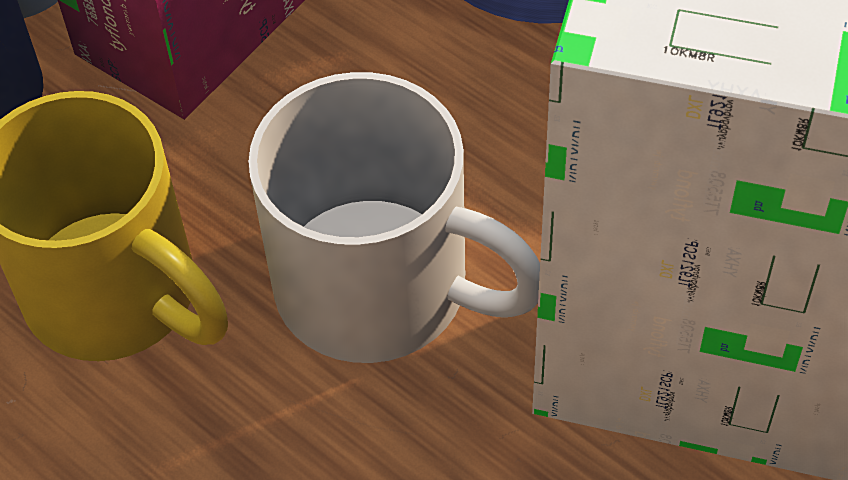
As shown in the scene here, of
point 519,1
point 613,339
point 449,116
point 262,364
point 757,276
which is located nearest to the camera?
point 757,276

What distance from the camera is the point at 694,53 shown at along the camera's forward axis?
455 mm

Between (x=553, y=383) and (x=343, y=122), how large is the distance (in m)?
0.128

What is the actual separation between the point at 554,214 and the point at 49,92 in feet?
0.968

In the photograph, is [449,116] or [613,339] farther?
[449,116]

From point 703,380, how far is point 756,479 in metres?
0.059

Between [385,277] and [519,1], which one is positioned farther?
[519,1]

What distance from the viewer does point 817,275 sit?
504 mm

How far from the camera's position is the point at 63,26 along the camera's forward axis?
0.741m

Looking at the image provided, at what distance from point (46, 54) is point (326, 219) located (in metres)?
0.158

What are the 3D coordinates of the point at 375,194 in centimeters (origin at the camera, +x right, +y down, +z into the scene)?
(-2.0, -1.9, 67.4)

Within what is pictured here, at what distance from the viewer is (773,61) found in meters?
0.453

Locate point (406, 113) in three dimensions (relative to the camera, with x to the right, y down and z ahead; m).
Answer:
(-0.007, -0.048, 0.623)

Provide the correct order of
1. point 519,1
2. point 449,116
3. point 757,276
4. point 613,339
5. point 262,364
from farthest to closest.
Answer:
point 519,1 → point 262,364 → point 449,116 → point 613,339 → point 757,276

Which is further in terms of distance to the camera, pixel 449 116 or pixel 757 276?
pixel 449 116

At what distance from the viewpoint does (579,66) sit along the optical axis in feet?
1.489

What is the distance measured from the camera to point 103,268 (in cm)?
59.4

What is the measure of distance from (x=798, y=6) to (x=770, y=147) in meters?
0.041

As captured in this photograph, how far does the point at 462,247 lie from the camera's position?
629 mm

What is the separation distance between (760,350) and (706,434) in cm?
6.6

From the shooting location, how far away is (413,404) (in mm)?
630

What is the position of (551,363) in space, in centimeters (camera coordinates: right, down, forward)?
(4.5, 4.4, 59.0)

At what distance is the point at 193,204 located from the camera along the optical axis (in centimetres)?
68.5
